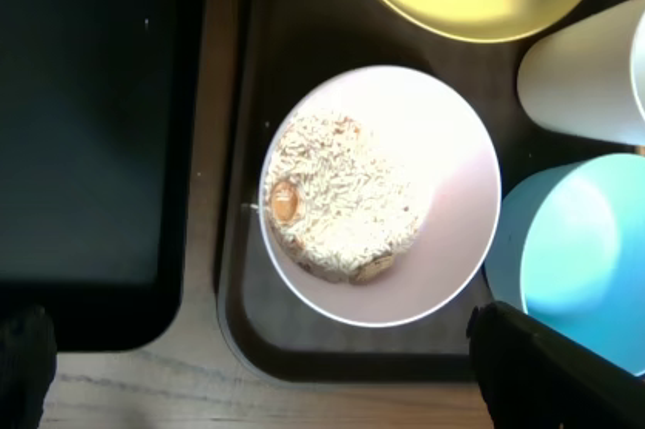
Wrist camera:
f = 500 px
**Question:** Align with the dark brown serving tray at 326,30: left or right?
**Answer:** Right

**Question:** Quick check: the white bowl at 422,121 or the light blue bowl at 597,260, which is closer to the claw?
**Answer:** The white bowl

**Question:** How far forward must the end effector still travel before its fingertips come level with the dark brown serving tray at 326,30? Report lengths in cm. Roughly is fine.
**Answer:** About 20 centimeters

**Question:** Which way, up or down in its own camera frame, should the end effector shift to point directly at the dark brown serving tray at 326,30?
**Answer:** Up

